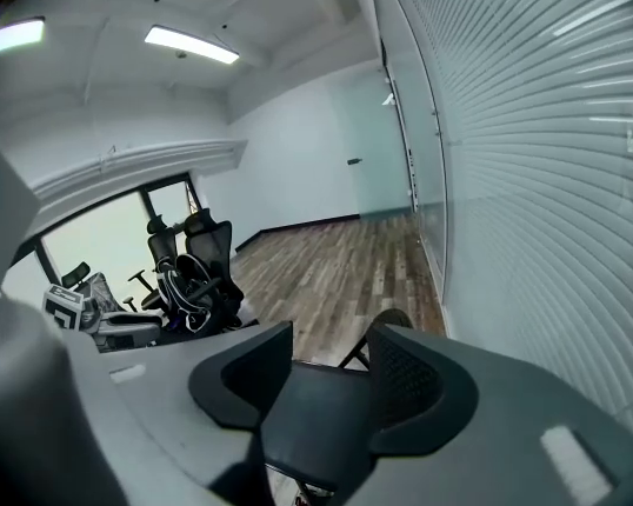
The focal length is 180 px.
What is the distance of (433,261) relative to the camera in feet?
4.142

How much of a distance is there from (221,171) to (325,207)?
197.1cm

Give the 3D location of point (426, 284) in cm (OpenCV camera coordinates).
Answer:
(84.5, 25.6, 121.6)

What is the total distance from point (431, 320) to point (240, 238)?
324.8 centimetres

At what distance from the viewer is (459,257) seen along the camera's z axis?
0.643m

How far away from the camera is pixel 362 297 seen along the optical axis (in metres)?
1.345

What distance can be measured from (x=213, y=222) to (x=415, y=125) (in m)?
1.532

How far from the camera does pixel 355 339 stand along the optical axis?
41.30 inches

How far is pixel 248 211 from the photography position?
3.408 metres

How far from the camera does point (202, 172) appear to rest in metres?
2.514

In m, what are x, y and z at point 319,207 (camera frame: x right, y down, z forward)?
(0.043, -0.764, 2.925)

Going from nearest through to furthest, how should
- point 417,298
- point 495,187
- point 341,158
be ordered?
point 495,187 < point 417,298 < point 341,158

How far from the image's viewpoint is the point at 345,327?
45.38 inches

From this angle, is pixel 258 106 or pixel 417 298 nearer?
pixel 417 298

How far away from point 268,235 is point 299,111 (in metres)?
2.283

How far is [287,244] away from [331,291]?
1.479m

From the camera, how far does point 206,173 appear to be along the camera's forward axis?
2.575 meters

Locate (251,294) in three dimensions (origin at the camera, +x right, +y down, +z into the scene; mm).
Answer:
(-694, 445, 1846)

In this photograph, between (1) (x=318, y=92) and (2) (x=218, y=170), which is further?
(2) (x=218, y=170)

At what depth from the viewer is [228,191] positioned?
2973 mm

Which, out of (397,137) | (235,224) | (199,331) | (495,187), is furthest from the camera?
(235,224)

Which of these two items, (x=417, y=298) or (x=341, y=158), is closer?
(x=417, y=298)

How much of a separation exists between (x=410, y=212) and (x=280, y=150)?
229.5 cm
